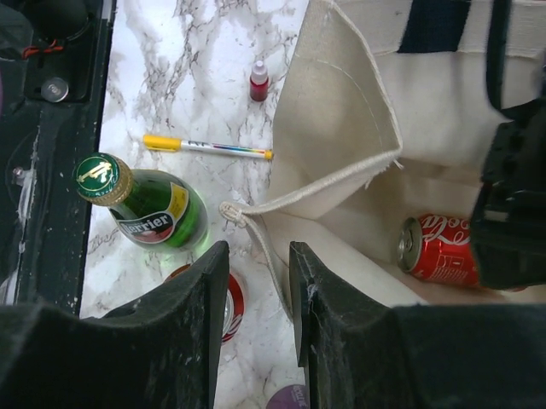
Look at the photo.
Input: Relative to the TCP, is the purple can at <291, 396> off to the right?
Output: Yes
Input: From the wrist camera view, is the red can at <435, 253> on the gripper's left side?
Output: No
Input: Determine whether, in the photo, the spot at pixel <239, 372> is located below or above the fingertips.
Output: Below
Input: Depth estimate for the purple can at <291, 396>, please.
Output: 30.0 centimeters
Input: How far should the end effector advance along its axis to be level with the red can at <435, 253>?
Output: 7.4 centimeters
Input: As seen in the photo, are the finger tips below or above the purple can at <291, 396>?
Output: Above
